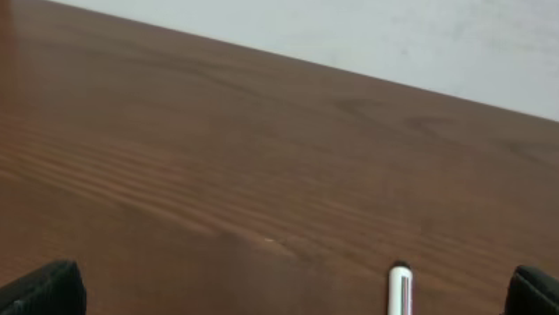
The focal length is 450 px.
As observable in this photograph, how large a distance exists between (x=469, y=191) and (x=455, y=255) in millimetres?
95

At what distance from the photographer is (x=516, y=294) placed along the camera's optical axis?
0.298 ft

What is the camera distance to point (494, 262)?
355 mm

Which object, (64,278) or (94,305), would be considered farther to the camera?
(94,305)

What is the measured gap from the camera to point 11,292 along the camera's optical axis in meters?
0.079

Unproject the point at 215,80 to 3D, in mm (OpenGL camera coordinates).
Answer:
(-75, 92, -532)

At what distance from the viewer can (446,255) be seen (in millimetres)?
354

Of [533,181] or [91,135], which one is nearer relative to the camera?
[91,135]

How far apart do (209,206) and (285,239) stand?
64 millimetres

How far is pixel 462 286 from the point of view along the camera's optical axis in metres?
0.331

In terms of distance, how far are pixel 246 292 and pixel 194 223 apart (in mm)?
70

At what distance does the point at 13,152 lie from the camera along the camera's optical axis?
373 mm

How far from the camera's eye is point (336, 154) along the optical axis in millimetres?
444

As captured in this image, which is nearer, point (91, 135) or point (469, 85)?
point (91, 135)

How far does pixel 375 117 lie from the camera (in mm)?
518

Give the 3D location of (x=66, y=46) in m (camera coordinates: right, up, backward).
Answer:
(-0.258, 0.135, -0.544)

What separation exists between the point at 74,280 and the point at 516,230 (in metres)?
0.386

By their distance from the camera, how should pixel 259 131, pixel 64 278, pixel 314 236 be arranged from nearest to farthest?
pixel 64 278 < pixel 314 236 < pixel 259 131

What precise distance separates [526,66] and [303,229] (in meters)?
0.392

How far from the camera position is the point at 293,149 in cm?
43.9

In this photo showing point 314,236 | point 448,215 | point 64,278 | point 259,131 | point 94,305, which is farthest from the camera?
point 259,131

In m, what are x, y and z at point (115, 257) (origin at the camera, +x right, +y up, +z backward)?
(-0.108, -0.065, -0.305)
